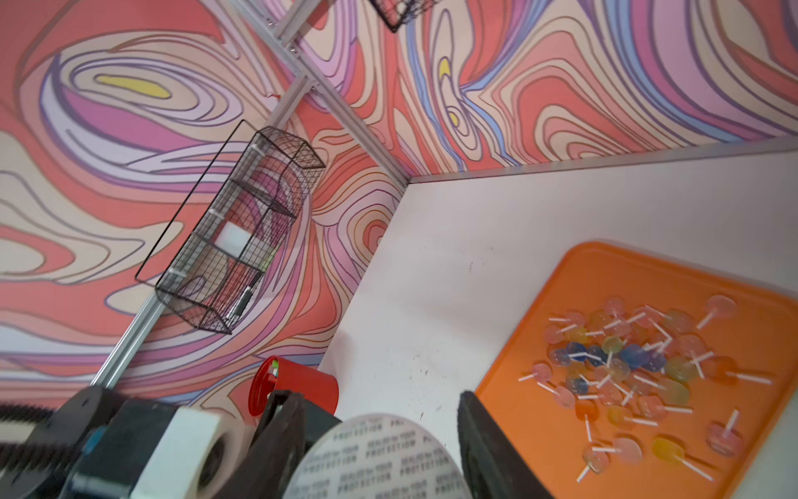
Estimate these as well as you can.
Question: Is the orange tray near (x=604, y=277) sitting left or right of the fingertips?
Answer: right

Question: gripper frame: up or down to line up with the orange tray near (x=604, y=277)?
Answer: down

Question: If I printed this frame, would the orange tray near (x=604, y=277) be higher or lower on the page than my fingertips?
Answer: higher

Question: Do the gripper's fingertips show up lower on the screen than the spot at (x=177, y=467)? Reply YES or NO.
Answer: NO

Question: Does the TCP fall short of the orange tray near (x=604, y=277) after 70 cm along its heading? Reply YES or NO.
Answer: NO

